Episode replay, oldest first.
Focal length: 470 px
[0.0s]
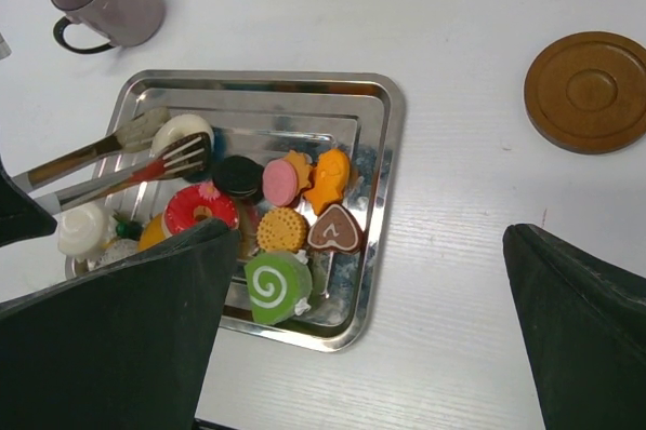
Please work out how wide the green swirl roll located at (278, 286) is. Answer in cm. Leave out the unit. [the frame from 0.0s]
5.3
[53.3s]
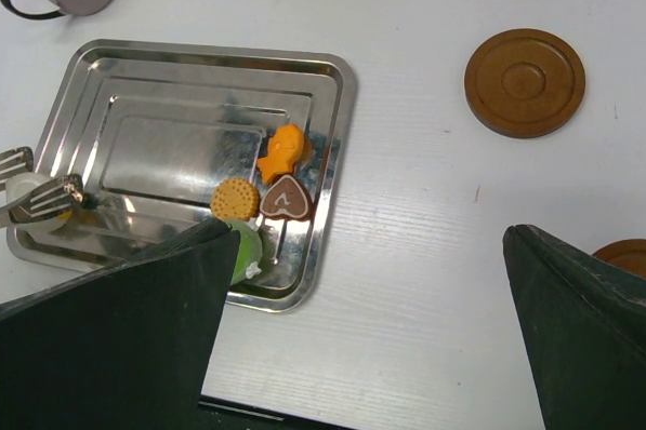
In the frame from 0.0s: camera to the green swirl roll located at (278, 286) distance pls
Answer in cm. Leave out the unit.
39.1
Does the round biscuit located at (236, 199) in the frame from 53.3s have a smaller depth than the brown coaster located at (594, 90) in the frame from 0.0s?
No
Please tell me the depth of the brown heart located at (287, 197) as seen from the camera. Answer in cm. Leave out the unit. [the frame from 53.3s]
44.4
